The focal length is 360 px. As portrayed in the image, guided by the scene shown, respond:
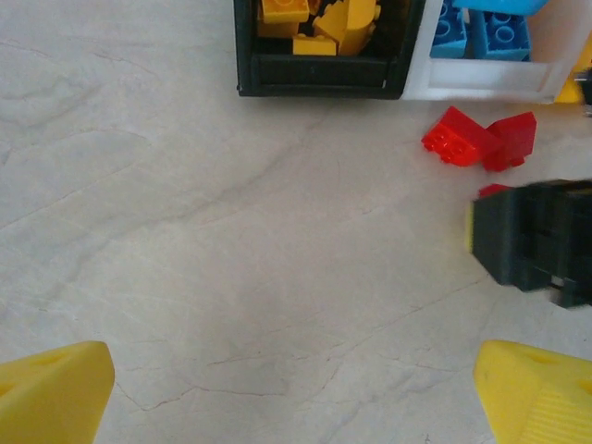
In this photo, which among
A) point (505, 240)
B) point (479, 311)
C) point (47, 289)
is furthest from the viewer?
point (479, 311)

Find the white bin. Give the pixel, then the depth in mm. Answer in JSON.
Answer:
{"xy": [481, 85], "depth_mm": 265}

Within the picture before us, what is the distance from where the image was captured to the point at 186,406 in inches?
9.40

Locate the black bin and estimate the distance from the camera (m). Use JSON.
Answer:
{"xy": [319, 74], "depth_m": 0.251}

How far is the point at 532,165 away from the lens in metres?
0.296

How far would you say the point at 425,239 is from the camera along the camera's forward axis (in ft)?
0.905

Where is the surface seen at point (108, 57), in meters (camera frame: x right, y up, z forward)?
(-0.144, 0.131, 0.284)

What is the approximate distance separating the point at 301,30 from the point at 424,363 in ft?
0.888

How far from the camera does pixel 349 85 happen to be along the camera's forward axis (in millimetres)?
257

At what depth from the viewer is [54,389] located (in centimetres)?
7.2

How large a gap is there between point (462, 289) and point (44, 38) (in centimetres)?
37.7

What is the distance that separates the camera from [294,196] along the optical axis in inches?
10.78

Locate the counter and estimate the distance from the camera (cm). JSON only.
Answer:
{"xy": [185, 231], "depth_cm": 26.2}

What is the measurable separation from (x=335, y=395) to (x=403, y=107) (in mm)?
227

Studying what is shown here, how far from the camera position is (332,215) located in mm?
273

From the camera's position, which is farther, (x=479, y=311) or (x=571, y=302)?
(x=479, y=311)

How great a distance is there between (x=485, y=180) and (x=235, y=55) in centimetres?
22.5

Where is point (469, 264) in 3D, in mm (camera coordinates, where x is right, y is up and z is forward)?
(136, -31, 275)

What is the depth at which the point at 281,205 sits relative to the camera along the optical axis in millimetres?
272

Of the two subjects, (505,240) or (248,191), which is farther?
(248,191)
